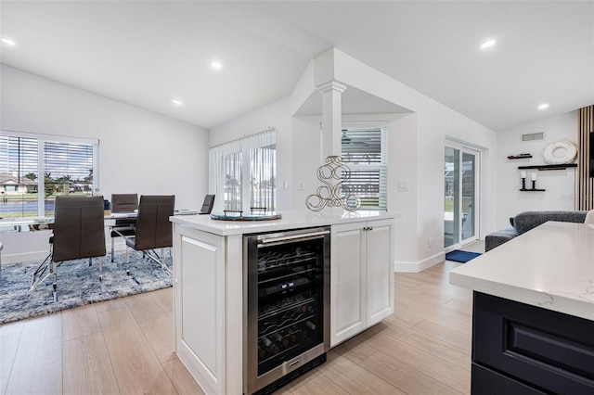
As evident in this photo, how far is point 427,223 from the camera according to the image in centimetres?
383

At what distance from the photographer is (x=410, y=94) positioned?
3506 millimetres

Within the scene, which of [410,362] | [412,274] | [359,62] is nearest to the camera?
[410,362]

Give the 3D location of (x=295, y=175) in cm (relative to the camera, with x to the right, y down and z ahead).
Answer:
(-2, -31, 386)

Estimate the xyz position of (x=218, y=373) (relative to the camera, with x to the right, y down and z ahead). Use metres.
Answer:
(-0.37, 0.84, 1.28)

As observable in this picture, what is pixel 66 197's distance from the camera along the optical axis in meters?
2.78

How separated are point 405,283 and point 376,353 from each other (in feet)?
5.12

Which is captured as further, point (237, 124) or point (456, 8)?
point (237, 124)

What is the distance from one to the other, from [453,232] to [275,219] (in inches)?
177

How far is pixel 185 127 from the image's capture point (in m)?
5.97

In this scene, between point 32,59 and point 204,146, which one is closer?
point 32,59

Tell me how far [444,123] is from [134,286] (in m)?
4.73

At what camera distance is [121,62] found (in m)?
3.66

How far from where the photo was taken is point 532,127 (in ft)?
18.0

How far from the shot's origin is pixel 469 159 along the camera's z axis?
218 inches

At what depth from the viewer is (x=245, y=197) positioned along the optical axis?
5.15 meters

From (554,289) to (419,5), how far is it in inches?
94.0

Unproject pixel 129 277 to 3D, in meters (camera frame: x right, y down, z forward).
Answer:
(-2.04, 0.98, 3.28)

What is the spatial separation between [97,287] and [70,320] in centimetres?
74

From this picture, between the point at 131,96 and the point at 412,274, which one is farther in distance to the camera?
the point at 131,96

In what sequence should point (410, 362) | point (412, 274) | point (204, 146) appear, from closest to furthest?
point (410, 362) → point (412, 274) → point (204, 146)

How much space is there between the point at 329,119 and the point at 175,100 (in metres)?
3.33

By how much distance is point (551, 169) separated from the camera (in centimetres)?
525
